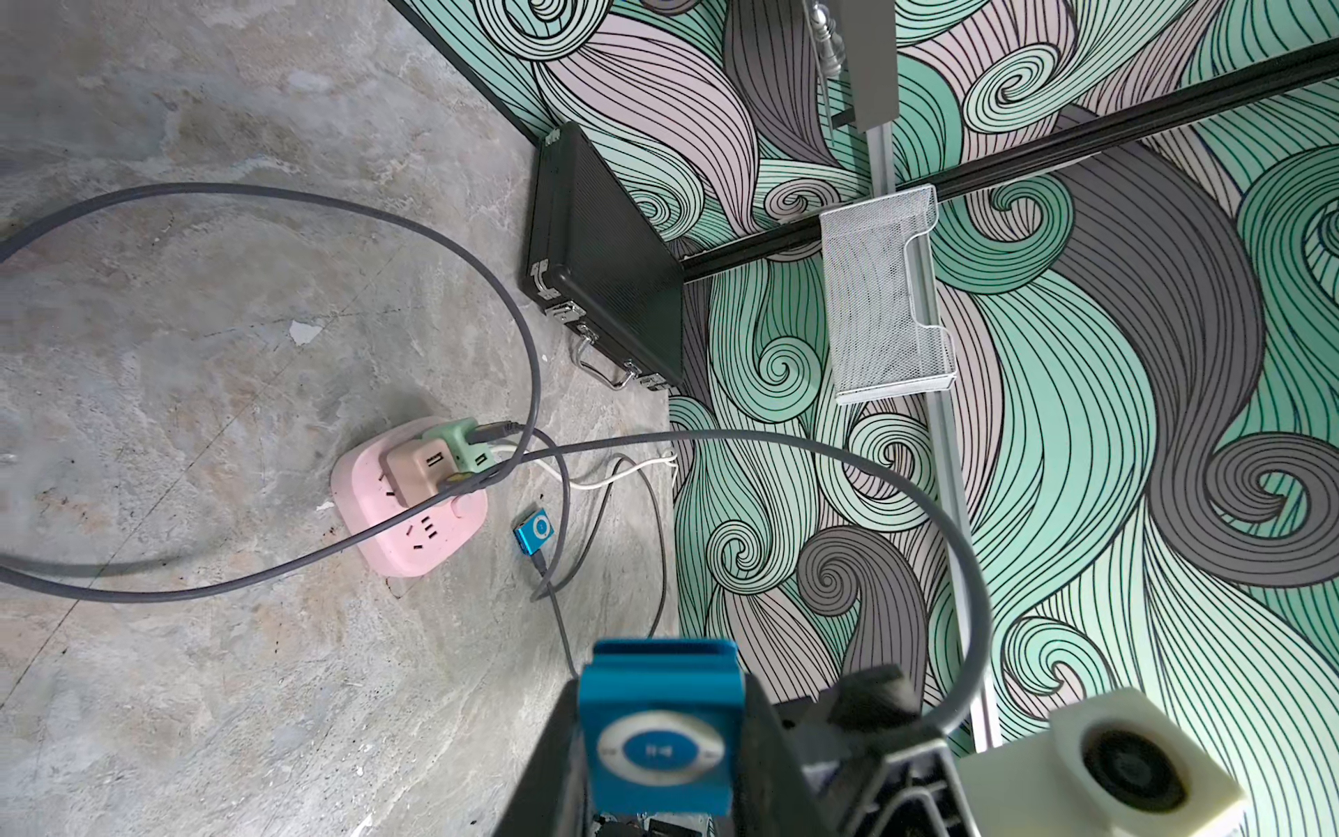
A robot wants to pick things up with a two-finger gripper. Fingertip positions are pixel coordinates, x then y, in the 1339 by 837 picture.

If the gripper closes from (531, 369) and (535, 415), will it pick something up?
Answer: No

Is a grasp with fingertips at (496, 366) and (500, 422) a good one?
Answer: No

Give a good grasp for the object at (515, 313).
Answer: [[512, 345], [530, 384]]

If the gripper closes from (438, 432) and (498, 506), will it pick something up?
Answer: Yes

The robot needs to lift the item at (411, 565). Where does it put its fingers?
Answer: [[482, 414], [516, 487]]

